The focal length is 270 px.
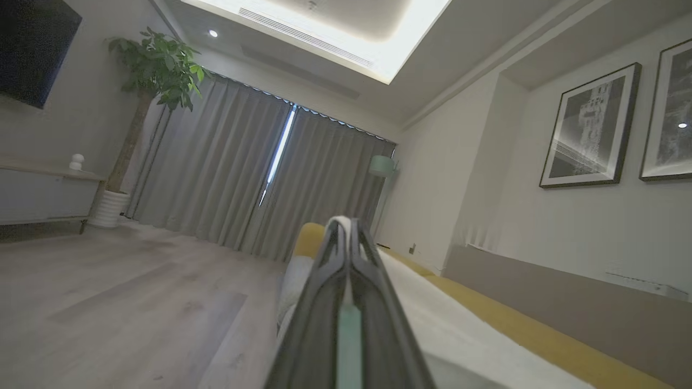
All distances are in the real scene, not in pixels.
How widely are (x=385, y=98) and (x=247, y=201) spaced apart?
213.9 cm

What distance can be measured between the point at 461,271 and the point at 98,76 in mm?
3205

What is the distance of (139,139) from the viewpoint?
278.9cm

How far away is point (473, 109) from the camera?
2.041m

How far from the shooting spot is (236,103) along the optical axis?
3.350m

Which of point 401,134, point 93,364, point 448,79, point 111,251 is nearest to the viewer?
point 93,364

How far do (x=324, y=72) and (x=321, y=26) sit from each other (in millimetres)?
569

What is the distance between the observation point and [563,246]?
4.246 ft

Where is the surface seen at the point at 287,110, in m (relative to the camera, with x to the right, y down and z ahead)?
(-0.763, -1.258, 3.468)

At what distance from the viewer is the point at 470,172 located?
180.3 cm

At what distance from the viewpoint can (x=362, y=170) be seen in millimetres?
3653

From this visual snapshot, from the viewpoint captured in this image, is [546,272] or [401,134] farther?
[401,134]

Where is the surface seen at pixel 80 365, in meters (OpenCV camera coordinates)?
(-0.958, 0.581, 0.893)

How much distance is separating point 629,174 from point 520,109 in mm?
958

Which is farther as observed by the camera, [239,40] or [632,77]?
[239,40]

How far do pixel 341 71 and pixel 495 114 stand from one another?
1780mm

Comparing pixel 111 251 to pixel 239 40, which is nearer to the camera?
pixel 111 251

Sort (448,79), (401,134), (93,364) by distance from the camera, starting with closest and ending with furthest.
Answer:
(93,364) → (448,79) → (401,134)

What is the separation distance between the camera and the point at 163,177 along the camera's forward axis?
318.0 centimetres

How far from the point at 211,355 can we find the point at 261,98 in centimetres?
307.7

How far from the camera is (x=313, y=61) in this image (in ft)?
9.601

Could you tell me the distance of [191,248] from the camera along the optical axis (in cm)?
276.9

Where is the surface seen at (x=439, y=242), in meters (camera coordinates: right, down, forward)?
(0.678, 0.263, 1.891)
